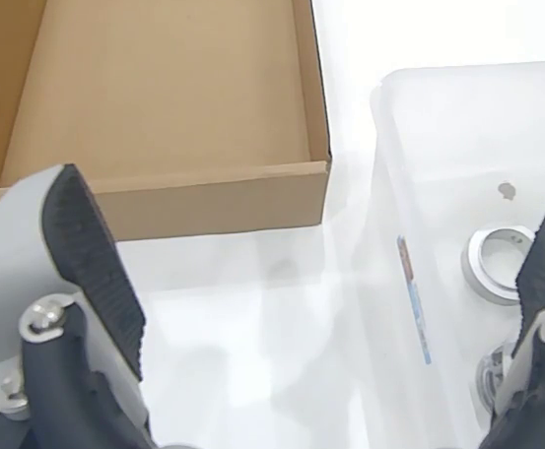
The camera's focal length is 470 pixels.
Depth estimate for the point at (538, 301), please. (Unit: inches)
I'd say 3.8 inches.
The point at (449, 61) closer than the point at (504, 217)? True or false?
false
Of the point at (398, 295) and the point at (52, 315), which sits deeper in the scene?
The point at (398, 295) is more distant.
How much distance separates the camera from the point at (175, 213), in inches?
Somewhere near 10.1 inches.
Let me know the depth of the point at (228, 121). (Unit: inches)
About 12.6 inches from the camera.
